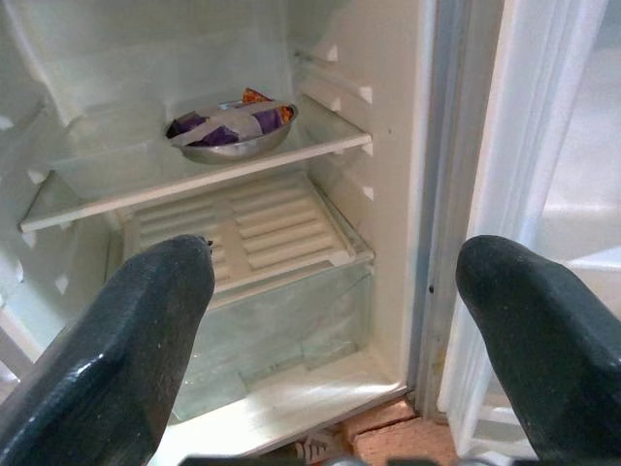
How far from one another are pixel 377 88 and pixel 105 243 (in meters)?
0.466

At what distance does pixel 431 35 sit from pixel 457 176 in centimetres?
12.7

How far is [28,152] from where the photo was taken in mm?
447

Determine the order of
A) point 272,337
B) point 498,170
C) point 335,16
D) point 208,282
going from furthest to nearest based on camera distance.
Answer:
point 272,337 > point 335,16 > point 498,170 > point 208,282

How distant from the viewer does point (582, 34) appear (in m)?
0.216

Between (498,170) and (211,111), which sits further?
(211,111)

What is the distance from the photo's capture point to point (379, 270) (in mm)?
569

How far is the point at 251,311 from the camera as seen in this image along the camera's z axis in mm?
554

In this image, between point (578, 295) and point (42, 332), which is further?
point (42, 332)

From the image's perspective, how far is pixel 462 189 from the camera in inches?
14.50

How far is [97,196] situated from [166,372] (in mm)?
408

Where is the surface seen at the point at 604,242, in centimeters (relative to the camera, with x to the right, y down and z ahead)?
(24.0, 0.8, 32.6)

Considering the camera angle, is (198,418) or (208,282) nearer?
(208,282)

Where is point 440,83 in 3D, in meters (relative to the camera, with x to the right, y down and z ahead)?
(0.106, -0.125, 0.331)

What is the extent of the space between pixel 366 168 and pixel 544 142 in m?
0.266

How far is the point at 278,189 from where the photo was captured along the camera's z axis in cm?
69.9

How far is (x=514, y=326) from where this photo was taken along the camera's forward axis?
3.12 inches

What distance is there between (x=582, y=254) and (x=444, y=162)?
138 millimetres

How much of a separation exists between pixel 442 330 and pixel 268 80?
46.4 centimetres

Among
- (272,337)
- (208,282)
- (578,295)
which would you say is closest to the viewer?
(578,295)

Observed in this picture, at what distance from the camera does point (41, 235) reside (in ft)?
1.379

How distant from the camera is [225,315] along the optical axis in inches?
21.25

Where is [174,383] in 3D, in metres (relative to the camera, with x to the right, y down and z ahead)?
(-0.028, 0.030, 0.079)
